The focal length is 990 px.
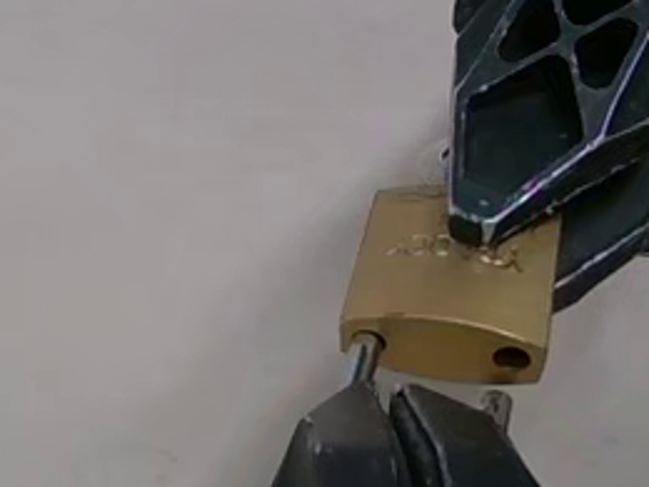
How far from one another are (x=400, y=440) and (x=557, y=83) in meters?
0.056

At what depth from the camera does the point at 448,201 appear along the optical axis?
112 millimetres

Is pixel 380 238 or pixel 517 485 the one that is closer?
pixel 517 485

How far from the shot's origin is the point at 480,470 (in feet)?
0.244

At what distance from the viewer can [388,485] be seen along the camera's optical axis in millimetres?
73

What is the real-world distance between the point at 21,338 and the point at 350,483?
0.584 feet

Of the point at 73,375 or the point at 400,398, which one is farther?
the point at 73,375

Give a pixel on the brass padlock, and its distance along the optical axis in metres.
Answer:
(448,283), 0.109 metres

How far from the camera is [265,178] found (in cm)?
29.0

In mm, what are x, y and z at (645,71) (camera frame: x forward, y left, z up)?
(117, -37, 20)

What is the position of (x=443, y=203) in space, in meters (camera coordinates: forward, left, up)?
(0.117, -0.014, 0.004)

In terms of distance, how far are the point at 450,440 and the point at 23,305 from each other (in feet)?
0.605

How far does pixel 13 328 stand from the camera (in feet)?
0.775

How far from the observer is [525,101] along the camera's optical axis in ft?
0.394

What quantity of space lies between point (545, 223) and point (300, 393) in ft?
0.411

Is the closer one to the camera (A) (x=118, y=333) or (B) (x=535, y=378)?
(B) (x=535, y=378)

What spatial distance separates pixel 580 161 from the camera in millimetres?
113

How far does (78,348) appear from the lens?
234 mm
